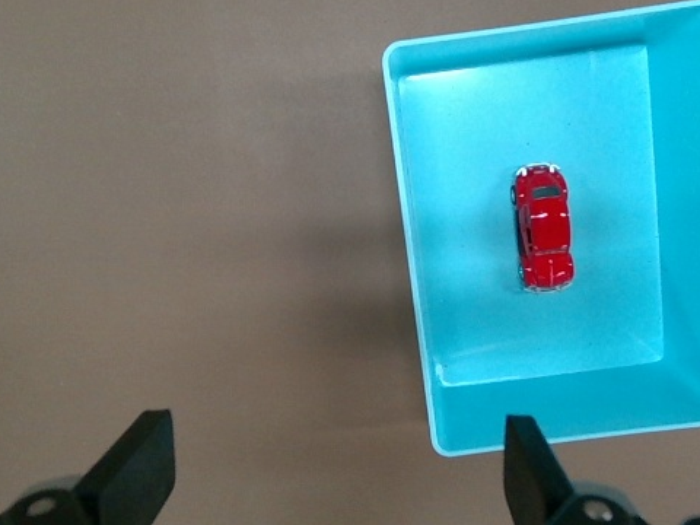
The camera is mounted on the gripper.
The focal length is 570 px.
Depth reading at the blue box at <613, 96>? -> The image puts the blue box at <613, 96> at a depth of 492 mm.
Before the grasp: does the red beetle toy at <538, 191> fit within a 20 mm grip aperture? Yes or no? -> no
Give the true size of the red beetle toy at <538, 191> along its longest axis. -> Lengthwise, the red beetle toy at <538, 191> comes in at around 111 mm.
Camera distance of the red beetle toy at <538, 191>? -> The red beetle toy at <538, 191> sits 482 mm from the camera.
